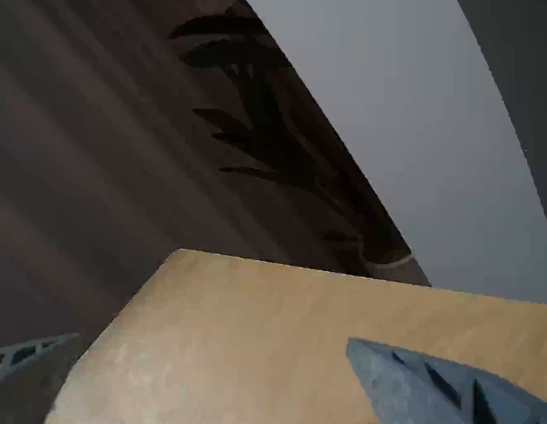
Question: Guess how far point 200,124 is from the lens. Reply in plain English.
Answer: Looks like 110.9 centimetres.

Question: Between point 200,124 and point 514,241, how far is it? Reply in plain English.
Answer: The distance is about 83.8 centimetres.

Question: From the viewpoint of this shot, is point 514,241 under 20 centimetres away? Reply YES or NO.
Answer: NO

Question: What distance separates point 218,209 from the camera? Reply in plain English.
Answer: The depth is 114.4 centimetres.

